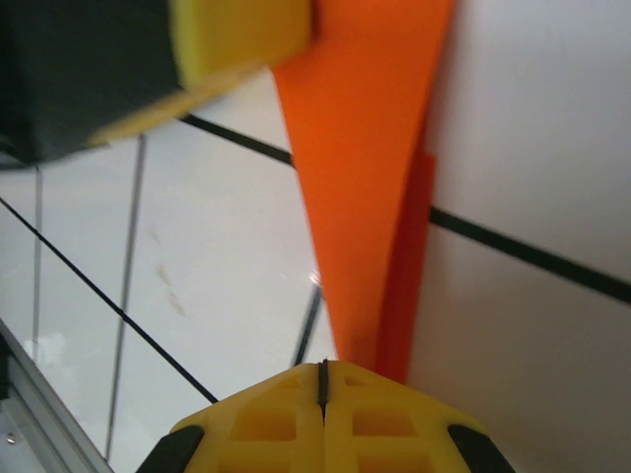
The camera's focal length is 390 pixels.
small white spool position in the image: no small white spool visible
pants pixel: pants not found
